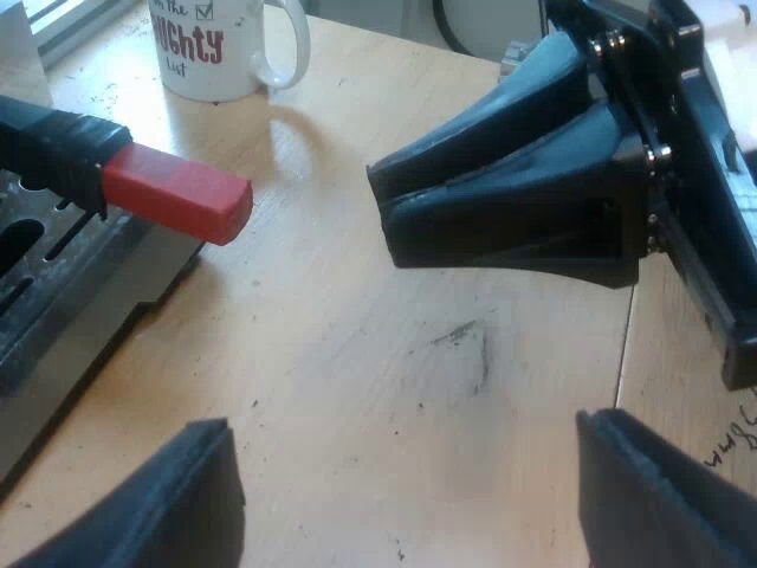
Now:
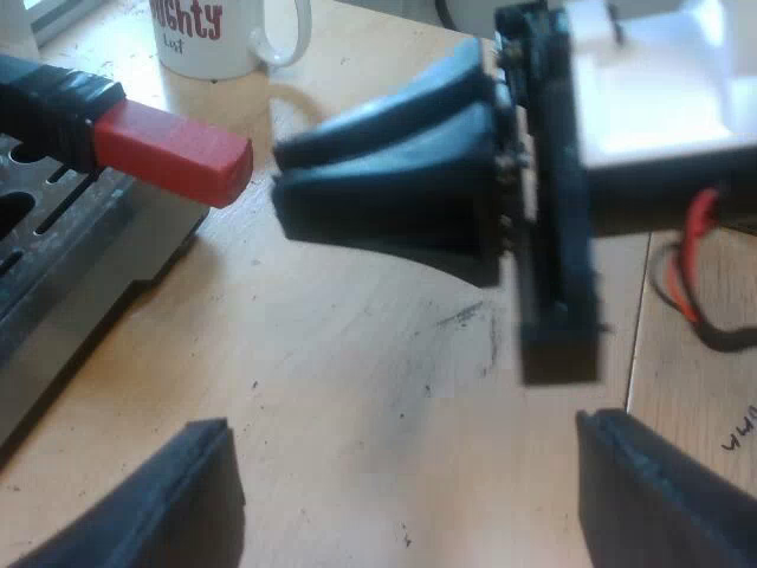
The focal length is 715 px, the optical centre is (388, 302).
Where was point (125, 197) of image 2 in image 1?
[131, 223]
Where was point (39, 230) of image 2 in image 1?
[48, 256]
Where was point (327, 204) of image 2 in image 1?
moved
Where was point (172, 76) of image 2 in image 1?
[174, 98]
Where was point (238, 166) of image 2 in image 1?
[238, 206]
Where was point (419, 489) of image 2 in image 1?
[412, 505]
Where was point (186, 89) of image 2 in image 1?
[188, 111]
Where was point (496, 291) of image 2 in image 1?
[490, 310]
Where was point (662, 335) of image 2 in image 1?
[648, 353]
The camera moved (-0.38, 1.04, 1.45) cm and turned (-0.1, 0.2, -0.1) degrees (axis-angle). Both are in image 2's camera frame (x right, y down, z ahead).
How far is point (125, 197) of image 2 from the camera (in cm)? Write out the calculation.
In image 1: (131, 223)
Lens distortion: small
With the camera's turn undone = (131, 223) rotated by (0.1, -0.2, 0.1) degrees = (128, 221)
Shift in y = 221 - 197 = 24 px
Pixels from centre = 221 - 302 = -81 px
Depth = (focal length * move down - pixels from centre * move ahead) / shift = (715 * 1.04 - (-81) * 1.45) / 24 = (743.6 - (-117.45)) / 24 = 861.05 / 24 = 35.9 cm
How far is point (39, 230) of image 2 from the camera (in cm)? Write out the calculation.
In image 1: (48, 256)
Lens distortion: small
With the camera's turn undone = (48, 256) rotated by (0.1, -0.2, 0.1) degrees = (45, 254)
Shift in y = 254 - 230 = 24 px
Pixels from centre = 254 - 302 = -48 px
Depth = (focal length * move down - pixels from centre * move ahead) / shift = (715 * 1.04 - (-48) * 1.45) / 24 = (743.6 - (-69.6)) / 24 = 813.2 / 24 = 33.9 cm
